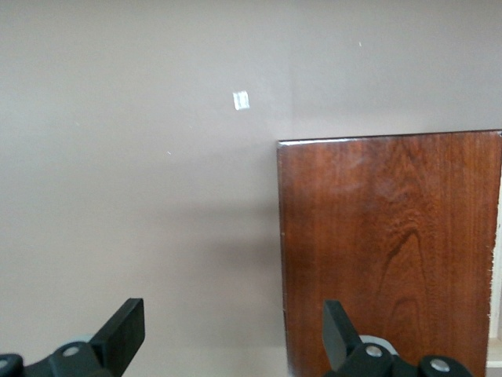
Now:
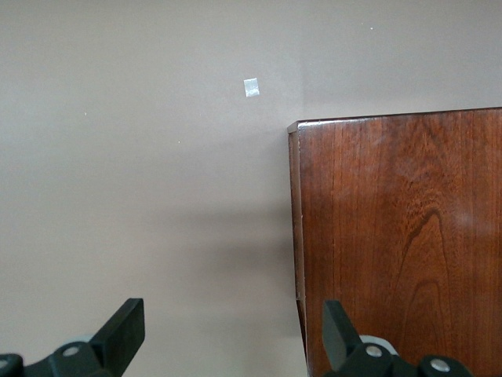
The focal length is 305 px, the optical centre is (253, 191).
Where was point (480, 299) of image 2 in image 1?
[458, 317]
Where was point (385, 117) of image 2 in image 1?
[365, 138]
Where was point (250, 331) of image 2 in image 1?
[238, 340]
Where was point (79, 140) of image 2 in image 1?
[71, 149]
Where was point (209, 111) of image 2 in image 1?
[200, 124]
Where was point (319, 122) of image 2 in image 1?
[300, 141]
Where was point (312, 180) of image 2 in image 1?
[293, 198]
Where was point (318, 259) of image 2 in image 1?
[298, 276]
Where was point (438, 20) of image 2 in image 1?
[425, 38]
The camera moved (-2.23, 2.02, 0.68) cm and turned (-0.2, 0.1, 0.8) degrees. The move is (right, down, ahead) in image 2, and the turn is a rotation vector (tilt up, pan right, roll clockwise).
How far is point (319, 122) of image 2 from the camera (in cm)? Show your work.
In image 1: (300, 141)
Lens distortion: small
Corrected for the turn = (300, 141) rotated by (0.2, -0.1, -0.8) degrees = (299, 139)
Shift in x = 299 - 319 = -20 px
Pixels from centre = 299 - 253 = 46 px
Depth = (focal length × move right - pixels from centre × move ahead) / shift = (305 × (-2.23) - 46 × 0.68) / (-20) = (-680.15 - 31.28) / (-20) = -711.43 / (-20) = 35.6 cm
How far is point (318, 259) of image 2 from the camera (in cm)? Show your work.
In image 1: (298, 276)
Lens distortion: small
Corrected for the turn = (298, 276) rotated by (0.2, -0.1, -0.8) degrees = (299, 274)
Shift in x = 299 - 318 = -19 px
Pixels from centre = 299 - 253 = 46 px
Depth = (focal length × move right - pixels from centre × move ahead) / shift = (305 × (-2.23) - 46 × 0.68) / (-19) = (-680.15 - 31.28) / (-19) = -711.43 / (-19) = 37.4 cm
